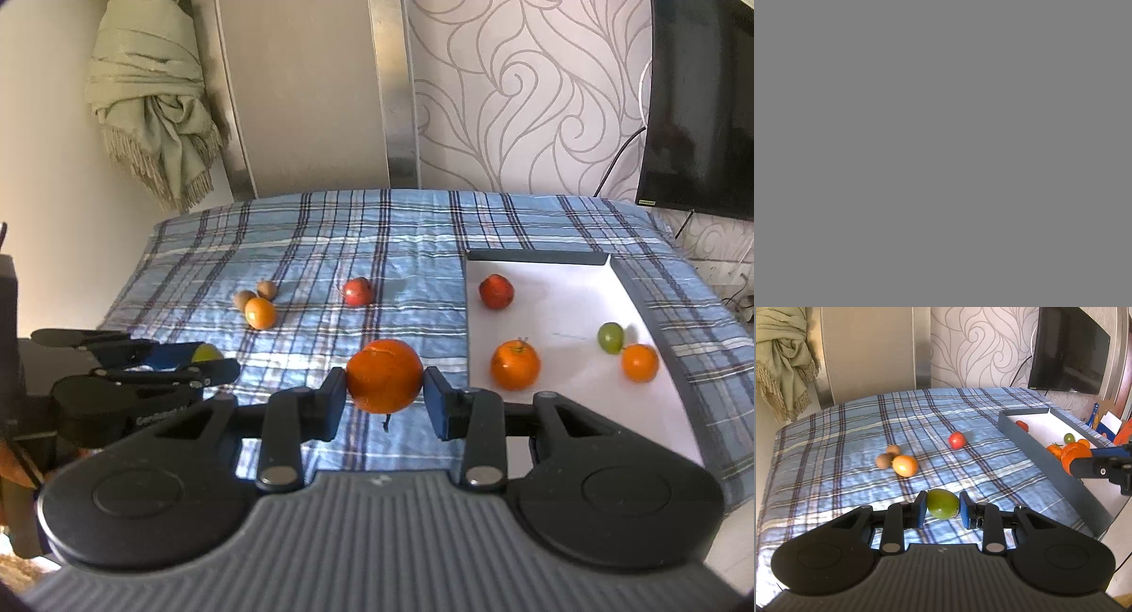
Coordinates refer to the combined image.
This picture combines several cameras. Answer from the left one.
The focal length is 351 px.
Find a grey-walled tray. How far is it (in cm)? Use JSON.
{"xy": [538, 257], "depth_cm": 35.1}
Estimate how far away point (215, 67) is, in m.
0.52
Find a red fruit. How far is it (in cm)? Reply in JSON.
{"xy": [496, 293], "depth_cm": 32.3}
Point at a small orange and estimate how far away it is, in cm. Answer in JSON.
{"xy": [640, 361], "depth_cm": 22.4}
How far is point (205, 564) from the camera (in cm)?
3.2
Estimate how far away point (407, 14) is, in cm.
46.7
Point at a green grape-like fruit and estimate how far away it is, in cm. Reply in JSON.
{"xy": [610, 337], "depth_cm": 25.8}
